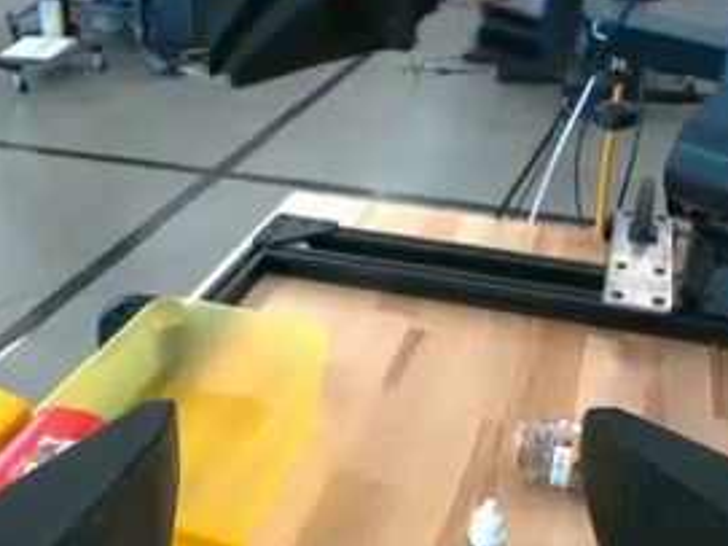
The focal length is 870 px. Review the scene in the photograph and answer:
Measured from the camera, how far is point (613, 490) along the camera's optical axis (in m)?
0.099

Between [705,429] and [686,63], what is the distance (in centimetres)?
55.5

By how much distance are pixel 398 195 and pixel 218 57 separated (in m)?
2.796

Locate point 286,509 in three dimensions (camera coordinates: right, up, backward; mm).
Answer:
(-45, -136, -494)

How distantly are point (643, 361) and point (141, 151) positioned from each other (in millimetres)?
2999

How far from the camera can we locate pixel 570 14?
30.8 cm

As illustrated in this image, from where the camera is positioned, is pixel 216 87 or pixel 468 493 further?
pixel 216 87

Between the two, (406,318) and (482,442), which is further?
(406,318)

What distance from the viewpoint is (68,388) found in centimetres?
48.9

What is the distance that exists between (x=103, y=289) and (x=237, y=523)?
2094mm

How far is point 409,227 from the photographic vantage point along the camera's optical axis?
816 millimetres

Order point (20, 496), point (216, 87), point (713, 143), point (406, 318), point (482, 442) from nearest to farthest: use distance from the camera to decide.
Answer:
1. point (20, 496)
2. point (482, 442)
3. point (713, 143)
4. point (406, 318)
5. point (216, 87)

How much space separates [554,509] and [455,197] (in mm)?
2618

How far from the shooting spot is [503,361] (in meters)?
0.638

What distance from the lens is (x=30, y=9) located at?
4.549 metres

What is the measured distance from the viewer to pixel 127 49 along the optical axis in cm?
469.6

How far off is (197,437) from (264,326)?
0.083 m

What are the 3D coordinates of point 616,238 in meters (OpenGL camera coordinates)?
(0.215, 0.030, -0.765)

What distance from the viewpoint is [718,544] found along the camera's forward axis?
0.079m

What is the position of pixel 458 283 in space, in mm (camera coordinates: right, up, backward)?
(74, -9, -712)

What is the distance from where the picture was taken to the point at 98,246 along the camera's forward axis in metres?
2.678

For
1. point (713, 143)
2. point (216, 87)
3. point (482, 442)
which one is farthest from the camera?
point (216, 87)
